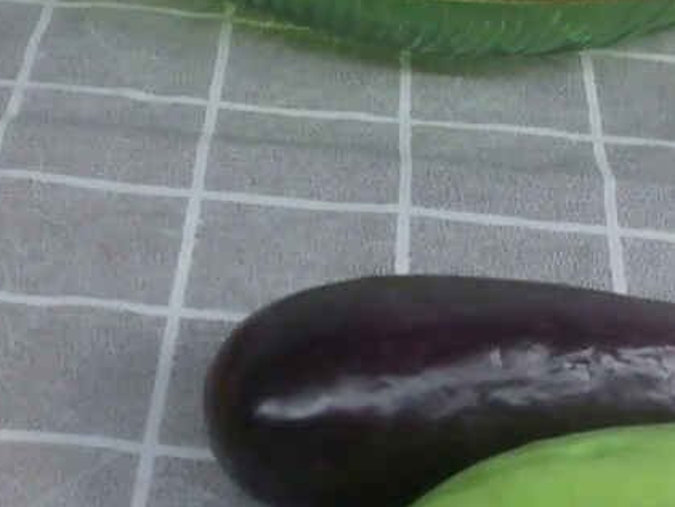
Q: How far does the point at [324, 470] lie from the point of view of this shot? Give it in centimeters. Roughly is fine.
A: Its depth is about 24 cm.
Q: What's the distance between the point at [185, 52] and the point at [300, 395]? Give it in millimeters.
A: That's roughly 167 mm.
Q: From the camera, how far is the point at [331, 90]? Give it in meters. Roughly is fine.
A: Depth: 0.38 m.
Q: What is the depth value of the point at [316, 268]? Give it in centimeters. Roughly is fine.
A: Roughly 32 cm.
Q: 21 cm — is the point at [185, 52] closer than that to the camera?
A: no
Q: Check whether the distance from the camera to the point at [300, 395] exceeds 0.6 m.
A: no
